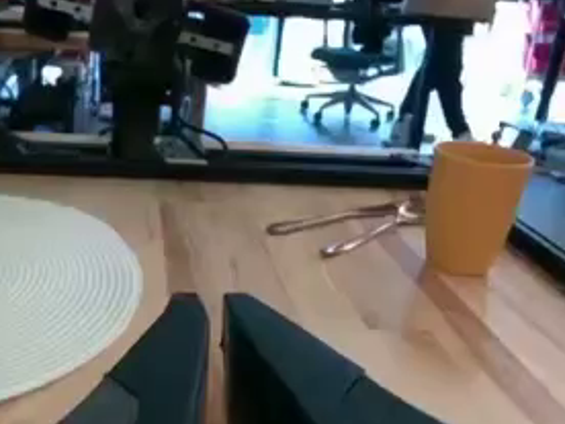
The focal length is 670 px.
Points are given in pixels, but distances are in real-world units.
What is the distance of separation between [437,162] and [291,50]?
17.421ft

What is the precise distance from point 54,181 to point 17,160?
0.055 meters

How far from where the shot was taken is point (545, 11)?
16.211 feet

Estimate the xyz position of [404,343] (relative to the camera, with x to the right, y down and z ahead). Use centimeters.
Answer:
(8.0, 9.0, 47.6)

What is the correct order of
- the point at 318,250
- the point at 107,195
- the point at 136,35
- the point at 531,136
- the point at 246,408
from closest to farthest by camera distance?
the point at 246,408 < the point at 136,35 < the point at 318,250 < the point at 107,195 < the point at 531,136

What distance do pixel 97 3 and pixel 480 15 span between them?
3456mm

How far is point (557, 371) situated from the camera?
1.545 feet

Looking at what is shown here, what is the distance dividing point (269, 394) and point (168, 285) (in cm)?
44.3

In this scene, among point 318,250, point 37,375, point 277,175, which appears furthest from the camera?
point 277,175

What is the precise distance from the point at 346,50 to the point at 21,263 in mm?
4899

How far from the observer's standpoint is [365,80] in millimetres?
5352

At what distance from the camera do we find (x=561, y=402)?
437 mm

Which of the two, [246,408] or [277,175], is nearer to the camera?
[246,408]

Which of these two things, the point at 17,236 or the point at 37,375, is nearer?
the point at 37,375

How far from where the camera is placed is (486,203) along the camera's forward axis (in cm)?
56.9

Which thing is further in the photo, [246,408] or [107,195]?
[107,195]

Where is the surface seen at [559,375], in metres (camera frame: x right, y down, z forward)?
(0.176, 0.106, 0.466)

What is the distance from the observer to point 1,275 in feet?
1.585

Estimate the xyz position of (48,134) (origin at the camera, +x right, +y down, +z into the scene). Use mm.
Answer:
(-301, -100, 822)

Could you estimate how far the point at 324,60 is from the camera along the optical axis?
5148mm

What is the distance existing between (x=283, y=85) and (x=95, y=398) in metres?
5.706

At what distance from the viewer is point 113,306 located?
465 millimetres

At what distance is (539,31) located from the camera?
5001mm
